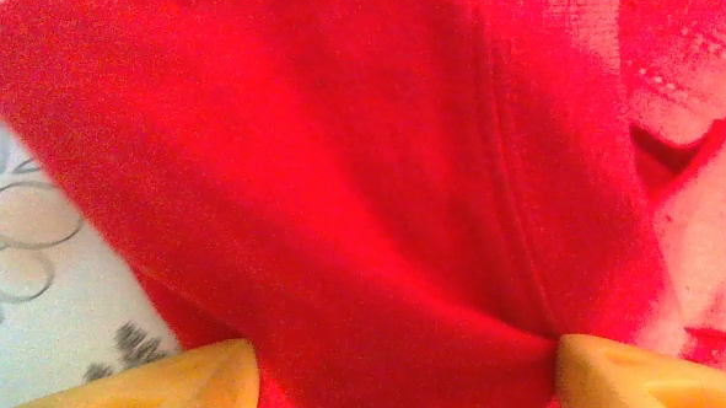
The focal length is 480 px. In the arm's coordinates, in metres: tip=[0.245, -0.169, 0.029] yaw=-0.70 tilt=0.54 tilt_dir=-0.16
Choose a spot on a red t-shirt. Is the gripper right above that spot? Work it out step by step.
Red t-shirt: at (405, 135)
Going straight down, the gripper lands at: (406, 357)
Offset right in the picture ~ 0.004 m
Offset up in the picture ~ 0.043 m
Picture right, in the arm's axes = (cos(yaw), sin(yaw)) = (cos(-0.70), sin(-0.70)) = (0.765, -0.644)
Picture up, in the arm's axes = (-sin(yaw), cos(yaw)) = (0.644, 0.765)
Move = offset right * picture right + offset up * picture up = 0.004 * (0.765, -0.644) + 0.043 * (0.644, 0.765) = (0.031, 0.030) m
New position = tip + move = (0.245, -0.169) + (0.031, 0.030) = (0.276, -0.139) m
Distance to move = sqrt(0.031**2 + 0.030**2) = 0.043 m
Lined up (within 0.02 m)? 0.043 >= 0.02, so no
